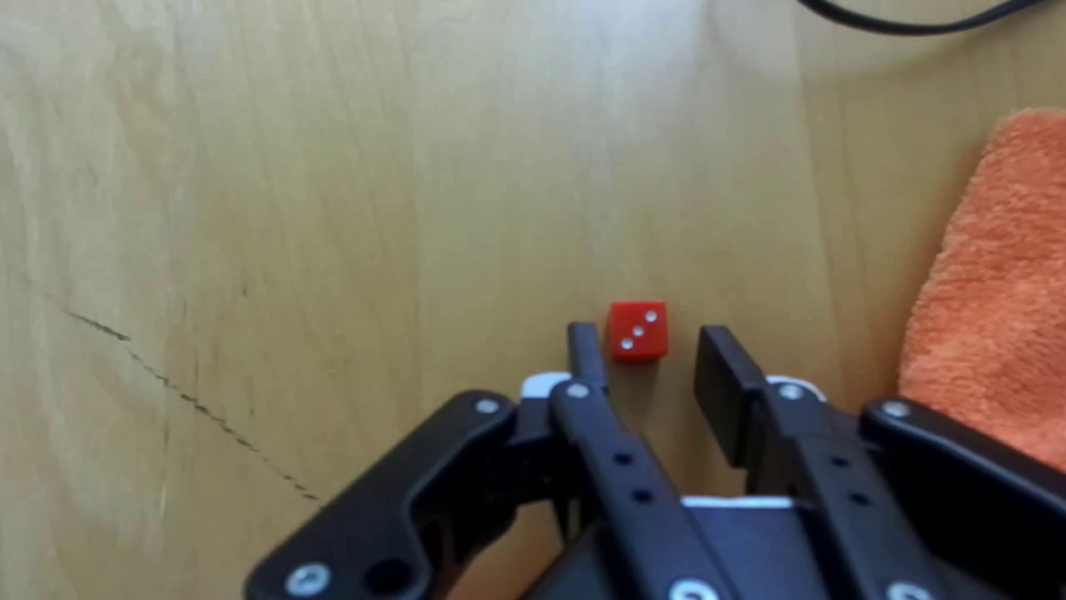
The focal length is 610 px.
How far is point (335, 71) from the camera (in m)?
0.200
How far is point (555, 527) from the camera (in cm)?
17.7
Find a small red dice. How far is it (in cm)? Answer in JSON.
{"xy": [638, 342], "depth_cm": 17.3}
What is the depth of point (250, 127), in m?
0.198
